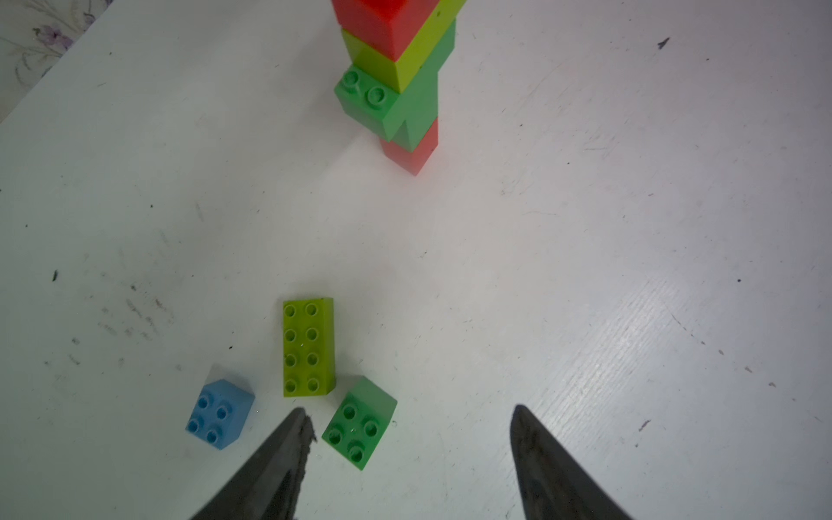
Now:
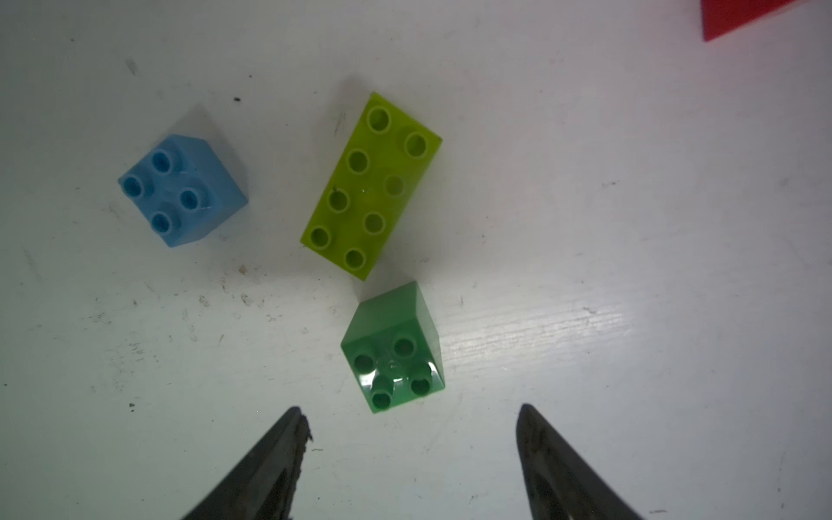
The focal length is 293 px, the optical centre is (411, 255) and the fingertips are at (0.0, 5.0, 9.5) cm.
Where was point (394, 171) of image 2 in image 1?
[308, 327]
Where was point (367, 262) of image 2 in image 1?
[320, 382]
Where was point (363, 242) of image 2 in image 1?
[312, 373]
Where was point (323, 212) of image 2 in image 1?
[286, 372]
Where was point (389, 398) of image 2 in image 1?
[361, 455]
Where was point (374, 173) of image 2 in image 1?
[300, 335]
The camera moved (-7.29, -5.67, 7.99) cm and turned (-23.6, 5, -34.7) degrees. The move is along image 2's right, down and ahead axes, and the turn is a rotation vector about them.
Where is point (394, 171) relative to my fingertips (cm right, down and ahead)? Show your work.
In image 1: (308, 327)
Lens distortion: small
Corrected for the turn = (308, 327) rotated by (23.6, -5, 34.7) degrees = (289, 127)
Shift in x = 289 - 394 = -105 px
Pixels from centre = 289 - 411 = -122 px
Depth = (focal length · move right - pixels from centre · move ahead) / shift = (293 · (-7.29) - (-122) · 7.99) / (-105) = (-2135.97 - (-974.78)) / (-105) = -1161.19 / (-105) = 11.1 cm
Right of the camera ≈ -0.6 cm
Down from the camera ≈ -2.9 cm
Offset = (right, down, depth) - fingertips = (-0.6, -2.9, 11.1) - (0.0, 5.0, 9.5) = (-0.6, -7.9, 1.6) cm
Would closing now pinch that exact spot? no
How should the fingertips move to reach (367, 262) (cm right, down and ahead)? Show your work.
In image 1: (320, 382)
Lens distortion: small
Corrected for the turn = (320, 382) rotated by (23.6, -5, 34.7) degrees = (276, 184)
Shift in x = 276 - 367 = -91 px
Pixels from centre = 276 - 411 = -135 px
Depth = (focal length · move right - pixels from centre · move ahead) / shift = (293 · (-7.29) - (-135) · 7.99) / (-91) = (-2135.97 - (-1078.65)) / (-91) = -1057.32 / (-91) = 11.6 cm
Right of the camera = (x - centre x) · depth / focal length = (367 - 411) · 11.6 / 293 = -1.7 cm
Down from the camera = (y - centre y) · depth / focal length = (262 - 255) · 11.6 / 293 = 0.3 cm
Offset = (right, down, depth) - fingertips = (-1.7, 0.3, 11.6) - (0.0, 5.0, 9.5) = (-1.7, -4.7, 2.1) cm
Would closing now pinch that exact spot? no
